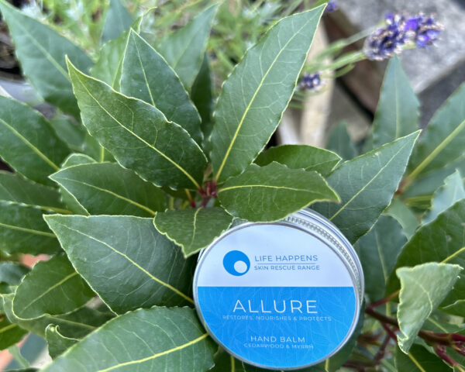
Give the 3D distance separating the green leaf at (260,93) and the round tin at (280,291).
About 78 millimeters apart.
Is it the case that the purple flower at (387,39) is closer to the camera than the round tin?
No
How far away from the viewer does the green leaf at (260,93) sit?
It's about 259 millimeters away.
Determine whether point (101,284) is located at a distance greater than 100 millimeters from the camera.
Yes
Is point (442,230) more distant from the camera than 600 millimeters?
No
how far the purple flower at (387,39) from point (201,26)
Straight line: 100 millimeters.
